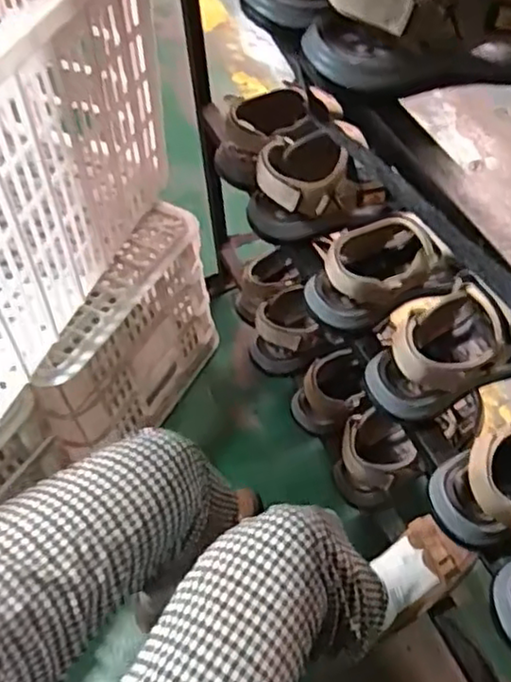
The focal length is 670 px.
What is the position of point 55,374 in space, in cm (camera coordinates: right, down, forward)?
(-24.2, 4.1, 87.4)

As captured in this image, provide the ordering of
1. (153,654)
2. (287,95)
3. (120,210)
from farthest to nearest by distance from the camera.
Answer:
(120,210), (287,95), (153,654)

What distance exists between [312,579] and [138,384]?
0.623 meters

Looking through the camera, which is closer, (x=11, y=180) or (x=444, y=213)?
(x=444, y=213)

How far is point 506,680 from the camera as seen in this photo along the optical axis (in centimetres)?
86.9

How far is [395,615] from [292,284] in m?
0.499

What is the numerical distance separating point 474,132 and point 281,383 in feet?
2.787

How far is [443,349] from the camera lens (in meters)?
0.707

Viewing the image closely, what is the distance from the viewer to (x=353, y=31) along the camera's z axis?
0.522m

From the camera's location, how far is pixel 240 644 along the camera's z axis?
0.443m

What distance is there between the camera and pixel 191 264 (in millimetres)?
1038

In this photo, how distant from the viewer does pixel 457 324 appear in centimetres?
74.1

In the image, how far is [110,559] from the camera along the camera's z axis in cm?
53.5

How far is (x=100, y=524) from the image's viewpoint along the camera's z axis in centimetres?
53.9

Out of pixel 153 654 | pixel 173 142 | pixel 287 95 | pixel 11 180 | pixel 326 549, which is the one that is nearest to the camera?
pixel 153 654

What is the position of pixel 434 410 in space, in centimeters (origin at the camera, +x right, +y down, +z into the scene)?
(18.9, 7.2, 67.9)

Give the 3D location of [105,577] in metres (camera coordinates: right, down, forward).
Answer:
(-0.111, 0.180, 0.533)

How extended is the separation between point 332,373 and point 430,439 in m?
0.338

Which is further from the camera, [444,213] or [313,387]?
[313,387]

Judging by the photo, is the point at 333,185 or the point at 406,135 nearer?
the point at 406,135

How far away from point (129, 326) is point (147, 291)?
5.5 cm

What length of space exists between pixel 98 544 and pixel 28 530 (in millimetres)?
50

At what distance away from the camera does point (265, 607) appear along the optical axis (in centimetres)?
46.0
